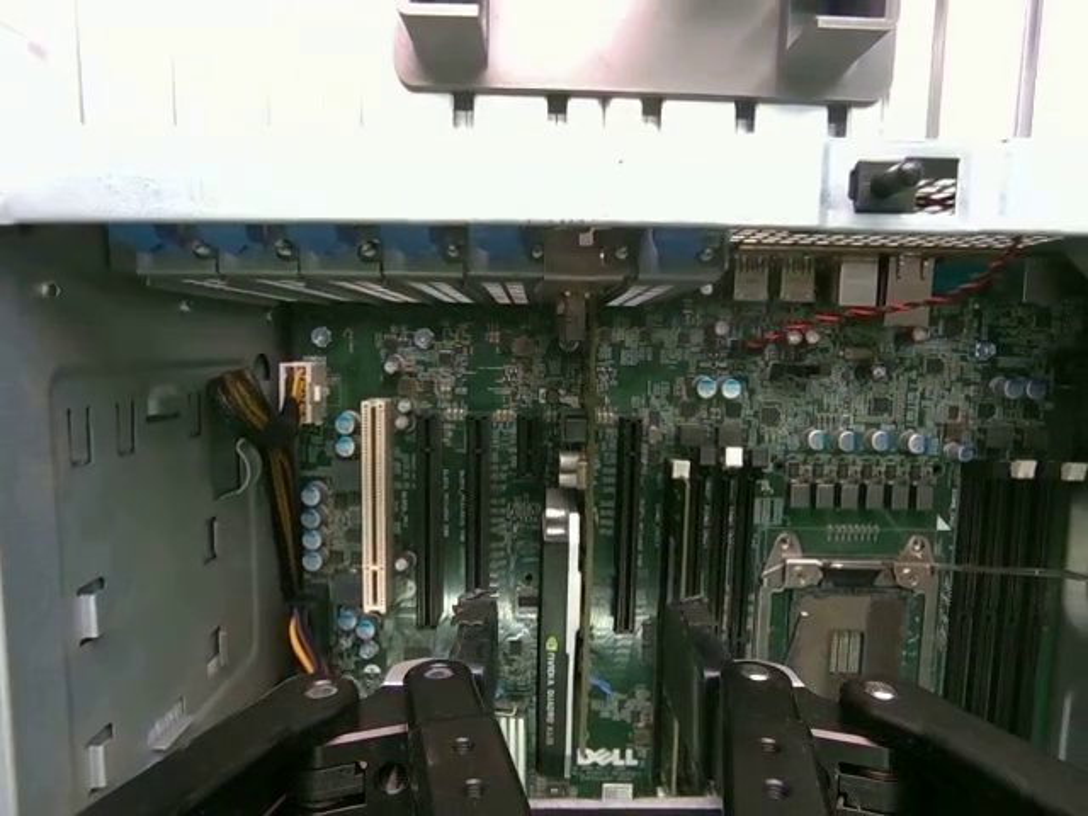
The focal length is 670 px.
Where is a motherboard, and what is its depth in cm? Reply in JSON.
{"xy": [760, 458], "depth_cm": 25.8}
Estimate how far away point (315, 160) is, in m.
0.12
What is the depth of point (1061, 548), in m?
0.28
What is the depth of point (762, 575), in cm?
27.9
